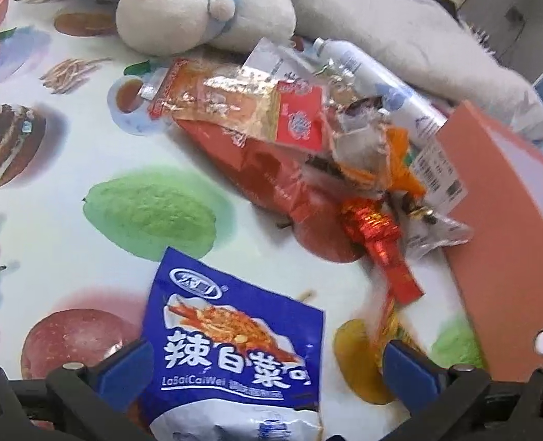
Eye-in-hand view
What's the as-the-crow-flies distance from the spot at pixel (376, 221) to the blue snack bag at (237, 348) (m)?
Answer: Straight line: 0.184 metres.
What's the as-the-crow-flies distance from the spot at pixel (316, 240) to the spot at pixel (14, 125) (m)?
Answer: Straight line: 0.260 metres.
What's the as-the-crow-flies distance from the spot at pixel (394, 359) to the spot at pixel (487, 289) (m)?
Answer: Straight line: 0.253 metres.
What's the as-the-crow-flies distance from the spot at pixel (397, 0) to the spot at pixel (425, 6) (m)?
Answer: Straight line: 0.130 metres.
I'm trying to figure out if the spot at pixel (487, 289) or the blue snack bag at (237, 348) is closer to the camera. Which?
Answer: The blue snack bag at (237, 348) is in front.
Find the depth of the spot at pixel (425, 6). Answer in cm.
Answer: Around 79.6 centimetres.
